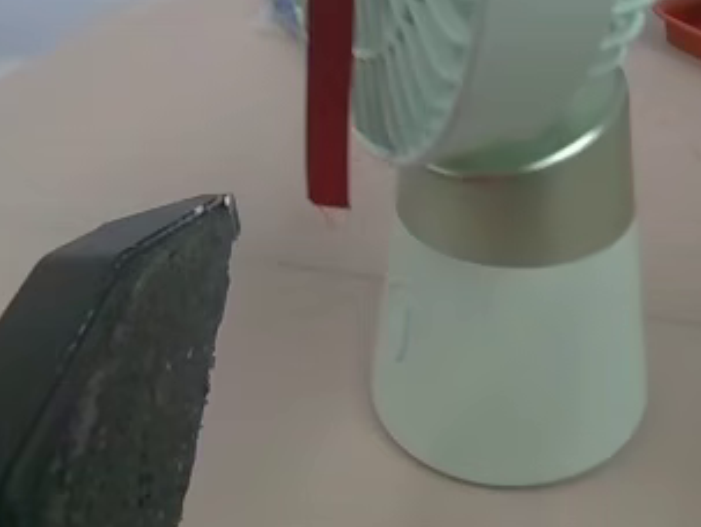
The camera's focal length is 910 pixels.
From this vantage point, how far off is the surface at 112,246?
The estimated depth of the surface at 112,246 from the camera is 3.2 inches.
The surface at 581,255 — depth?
From where the picture was taken, the surface at 581,255 is about 8.3 inches away.
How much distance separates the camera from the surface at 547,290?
The estimated depth of the surface at 547,290 from the camera is 8.4 inches.
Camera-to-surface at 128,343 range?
The surface at 128,343 is at a depth of 3.0 inches.
